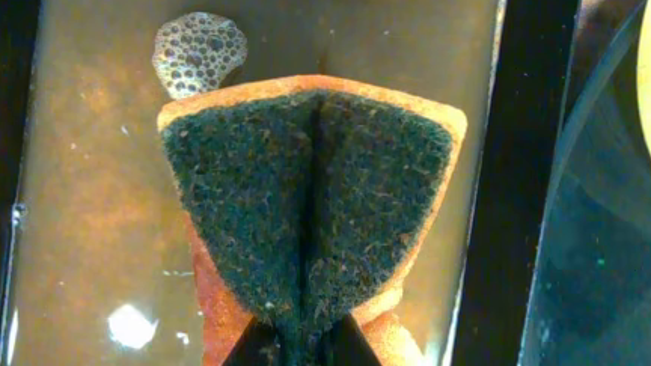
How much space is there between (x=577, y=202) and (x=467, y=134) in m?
0.058

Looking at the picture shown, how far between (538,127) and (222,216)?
0.439 ft

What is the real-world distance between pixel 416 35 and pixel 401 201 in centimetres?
12.5

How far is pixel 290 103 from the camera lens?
0.085 meters

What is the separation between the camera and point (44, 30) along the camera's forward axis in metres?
0.164

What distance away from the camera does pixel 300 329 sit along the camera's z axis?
8.2 centimetres

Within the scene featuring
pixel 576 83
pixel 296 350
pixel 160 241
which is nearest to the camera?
pixel 296 350

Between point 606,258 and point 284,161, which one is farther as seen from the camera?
point 606,258

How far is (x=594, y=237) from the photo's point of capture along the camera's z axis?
0.714 ft

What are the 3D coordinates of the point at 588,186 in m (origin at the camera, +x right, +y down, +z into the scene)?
(0.112, 0.001, 0.214)

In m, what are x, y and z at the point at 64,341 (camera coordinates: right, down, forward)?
(-0.097, 0.059, 0.180)

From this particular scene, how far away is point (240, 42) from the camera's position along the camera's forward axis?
178 millimetres

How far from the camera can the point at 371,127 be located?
0.281ft

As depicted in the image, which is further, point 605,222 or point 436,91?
point 605,222

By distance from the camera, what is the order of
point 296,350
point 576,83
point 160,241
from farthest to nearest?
1. point 576,83
2. point 160,241
3. point 296,350

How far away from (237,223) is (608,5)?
0.202 m

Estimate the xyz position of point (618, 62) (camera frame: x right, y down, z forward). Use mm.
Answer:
(119, -49, 201)

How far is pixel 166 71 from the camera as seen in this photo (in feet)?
0.572

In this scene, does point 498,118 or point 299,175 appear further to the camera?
point 498,118

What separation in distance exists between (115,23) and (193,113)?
110 millimetres

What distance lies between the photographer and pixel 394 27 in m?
0.190

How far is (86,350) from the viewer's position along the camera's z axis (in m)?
0.182

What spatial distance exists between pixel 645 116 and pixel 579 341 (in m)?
0.100
